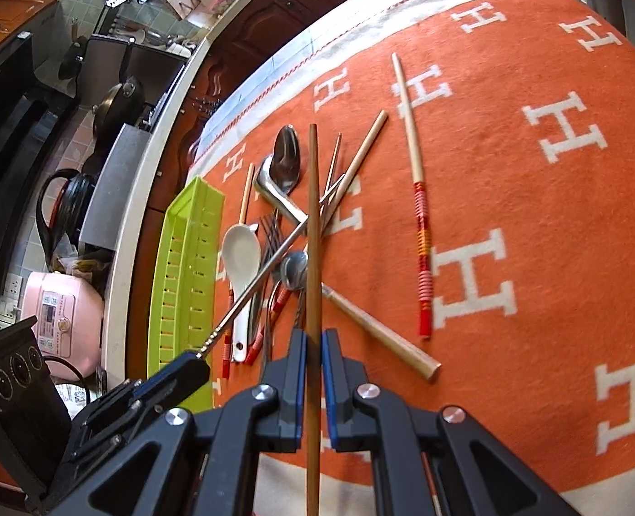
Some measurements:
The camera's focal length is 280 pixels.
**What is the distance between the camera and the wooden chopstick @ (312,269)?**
Roughly 0.135 meters

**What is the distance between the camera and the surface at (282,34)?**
Roughly 0.829 meters

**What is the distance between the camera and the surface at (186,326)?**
Roughly 0.262 meters

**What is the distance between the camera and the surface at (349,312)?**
Roughly 0.169 meters

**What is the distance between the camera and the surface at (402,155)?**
Roughly 0.176 meters

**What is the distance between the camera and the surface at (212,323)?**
Roughly 0.291 meters

